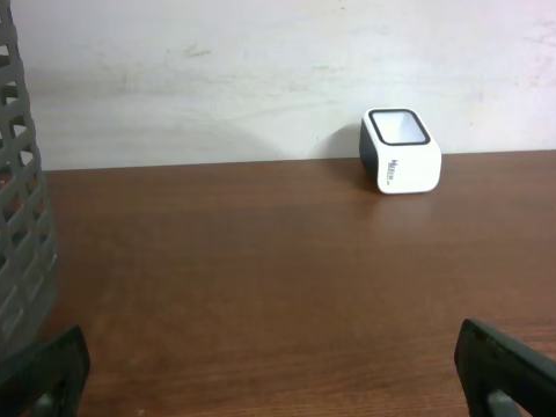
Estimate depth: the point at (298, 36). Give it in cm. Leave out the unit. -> 55.2
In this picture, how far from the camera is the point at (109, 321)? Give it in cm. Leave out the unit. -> 32.6
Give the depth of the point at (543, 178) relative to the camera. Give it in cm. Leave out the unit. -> 56.9
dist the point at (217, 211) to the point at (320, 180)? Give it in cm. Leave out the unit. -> 16.8
